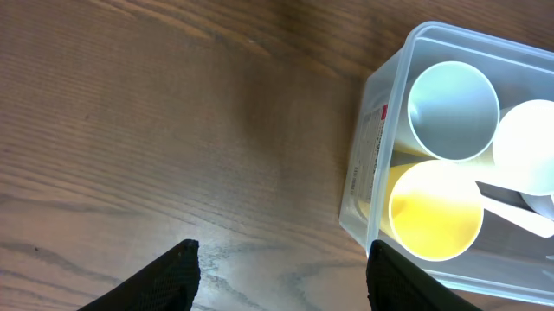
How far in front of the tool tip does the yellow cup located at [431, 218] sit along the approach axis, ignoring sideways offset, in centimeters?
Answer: 12.6 cm
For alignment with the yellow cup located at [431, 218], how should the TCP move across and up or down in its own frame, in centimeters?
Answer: 13.5 cm right; 8.5 cm down
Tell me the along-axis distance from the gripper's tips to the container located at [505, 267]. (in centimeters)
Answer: 15.3 cm
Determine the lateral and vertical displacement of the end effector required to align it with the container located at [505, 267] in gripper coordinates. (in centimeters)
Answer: 25.2 cm right; 17.5 cm down
